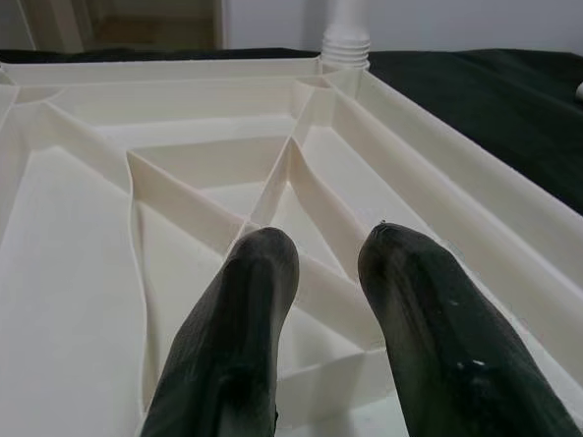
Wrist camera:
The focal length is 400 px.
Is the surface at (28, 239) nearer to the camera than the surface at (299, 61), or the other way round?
The surface at (28, 239) is the nearer one.

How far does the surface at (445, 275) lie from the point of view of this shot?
It's 0.069 m away.

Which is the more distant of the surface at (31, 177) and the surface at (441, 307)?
The surface at (31, 177) lies farther out.

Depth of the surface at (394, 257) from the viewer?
Roughly 0.080 m.

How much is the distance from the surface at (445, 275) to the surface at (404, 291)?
Close to 0.008 m.

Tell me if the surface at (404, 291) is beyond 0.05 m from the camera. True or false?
true

